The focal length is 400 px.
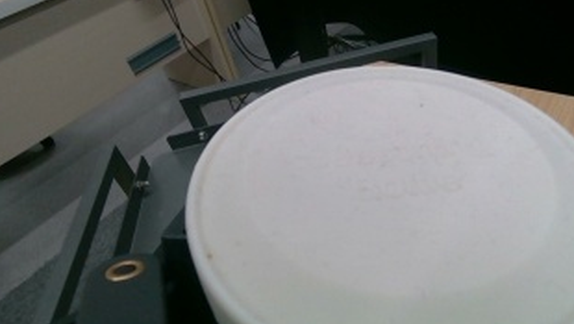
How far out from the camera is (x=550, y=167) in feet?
0.239

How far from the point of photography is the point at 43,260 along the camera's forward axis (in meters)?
1.594

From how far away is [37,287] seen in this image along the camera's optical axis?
1.490 metres

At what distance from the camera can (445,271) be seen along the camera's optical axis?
0.062 m

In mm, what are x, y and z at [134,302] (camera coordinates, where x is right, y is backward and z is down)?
(-25, -70, 24)

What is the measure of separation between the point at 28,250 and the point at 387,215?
1.918 metres

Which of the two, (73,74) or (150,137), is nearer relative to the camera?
(73,74)

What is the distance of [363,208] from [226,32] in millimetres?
1764

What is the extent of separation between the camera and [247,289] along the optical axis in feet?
0.208

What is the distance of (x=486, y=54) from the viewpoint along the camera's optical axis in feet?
3.662

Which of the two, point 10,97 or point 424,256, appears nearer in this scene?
point 424,256

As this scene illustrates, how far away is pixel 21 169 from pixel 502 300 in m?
2.495

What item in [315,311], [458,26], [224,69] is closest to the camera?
[315,311]

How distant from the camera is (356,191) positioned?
0.075 meters

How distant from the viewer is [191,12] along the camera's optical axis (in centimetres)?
161.7

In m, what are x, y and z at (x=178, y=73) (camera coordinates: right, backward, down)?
(-0.617, -2.389, -0.512)

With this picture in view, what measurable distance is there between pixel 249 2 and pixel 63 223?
3.868 feet

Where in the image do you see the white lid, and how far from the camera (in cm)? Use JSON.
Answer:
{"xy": [404, 223], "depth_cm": 6.9}
